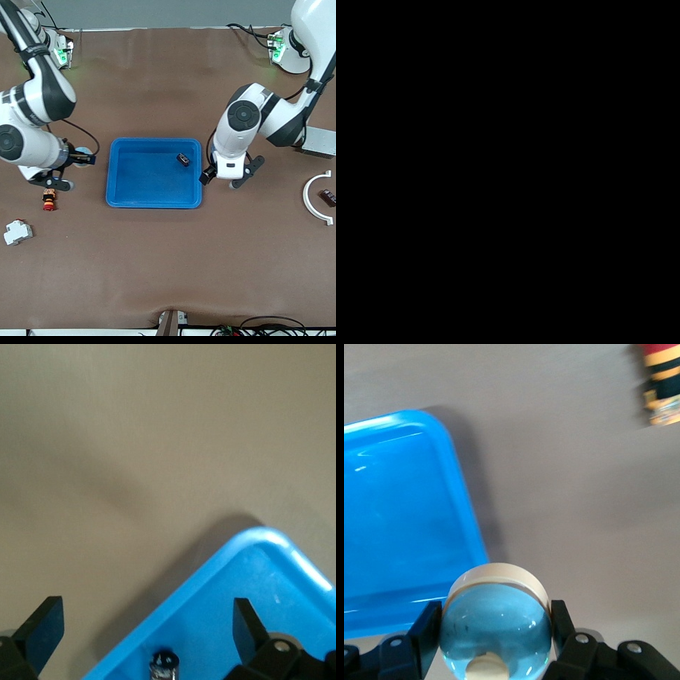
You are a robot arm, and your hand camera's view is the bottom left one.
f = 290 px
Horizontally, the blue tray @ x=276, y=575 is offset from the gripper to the right.
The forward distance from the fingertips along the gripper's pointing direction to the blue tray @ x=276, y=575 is 12 cm.
